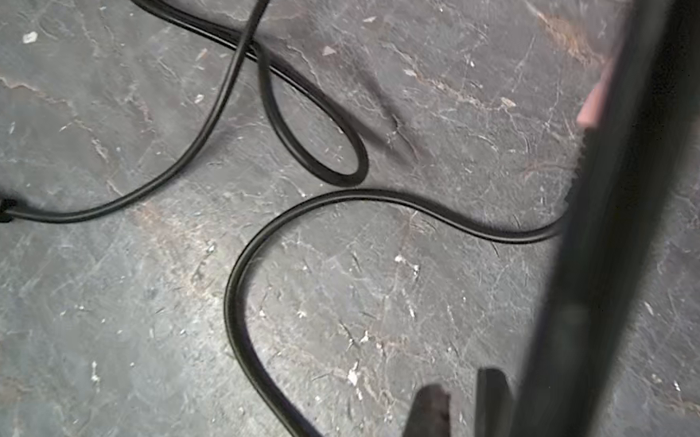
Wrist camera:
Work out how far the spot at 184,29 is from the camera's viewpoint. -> Maybe 0.280 m.
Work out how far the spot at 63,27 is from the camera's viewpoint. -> Maybe 0.303 m.
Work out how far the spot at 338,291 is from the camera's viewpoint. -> Maybe 0.244 m.
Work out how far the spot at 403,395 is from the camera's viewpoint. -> Maybe 0.232 m.
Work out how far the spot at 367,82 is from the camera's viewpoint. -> Maybe 0.247 m.
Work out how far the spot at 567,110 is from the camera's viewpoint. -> Maybe 0.216 m.
